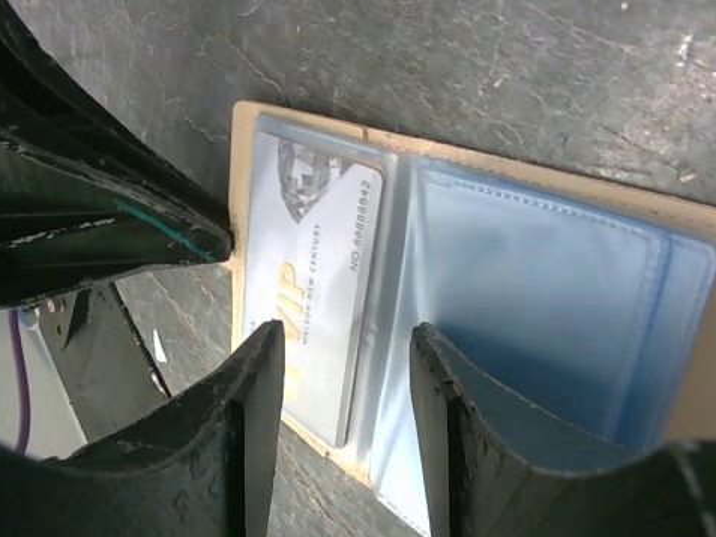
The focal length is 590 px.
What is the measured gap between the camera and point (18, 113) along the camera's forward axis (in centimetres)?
15.1

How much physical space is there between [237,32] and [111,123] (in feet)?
0.17

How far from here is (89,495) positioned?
0.143 feet

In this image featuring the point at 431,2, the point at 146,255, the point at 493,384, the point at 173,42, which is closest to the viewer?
the point at 493,384

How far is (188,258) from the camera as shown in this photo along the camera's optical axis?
0.646 feet

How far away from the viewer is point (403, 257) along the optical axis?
0.15 metres

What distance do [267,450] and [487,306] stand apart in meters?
0.06

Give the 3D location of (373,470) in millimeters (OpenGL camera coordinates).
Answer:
(4, -60, -175)

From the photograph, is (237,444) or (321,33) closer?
(237,444)

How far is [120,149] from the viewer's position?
0.600 feet

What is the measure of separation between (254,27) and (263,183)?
0.168 ft

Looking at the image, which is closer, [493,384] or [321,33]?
[493,384]

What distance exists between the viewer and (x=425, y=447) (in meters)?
0.12

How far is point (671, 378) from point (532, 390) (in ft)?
0.10

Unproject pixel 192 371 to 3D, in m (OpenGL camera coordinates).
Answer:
(-0.072, -0.045, -0.257)

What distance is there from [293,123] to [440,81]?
0.168 feet

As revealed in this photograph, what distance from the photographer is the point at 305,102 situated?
0.18 meters

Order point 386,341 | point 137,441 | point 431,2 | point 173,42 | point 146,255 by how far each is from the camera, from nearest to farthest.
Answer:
point 137,441
point 431,2
point 386,341
point 146,255
point 173,42

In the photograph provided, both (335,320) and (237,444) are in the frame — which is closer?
(237,444)

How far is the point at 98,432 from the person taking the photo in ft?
1.12

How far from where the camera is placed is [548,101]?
12.3 centimetres

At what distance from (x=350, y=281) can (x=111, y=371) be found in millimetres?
209

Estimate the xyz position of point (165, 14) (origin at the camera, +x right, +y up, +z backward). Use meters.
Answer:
(-0.075, 0.100, -0.228)
